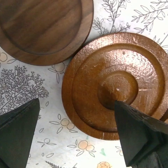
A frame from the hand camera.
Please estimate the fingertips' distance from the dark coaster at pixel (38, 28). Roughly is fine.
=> 8 centimetres
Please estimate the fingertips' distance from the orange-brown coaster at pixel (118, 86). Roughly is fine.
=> 5 centimetres
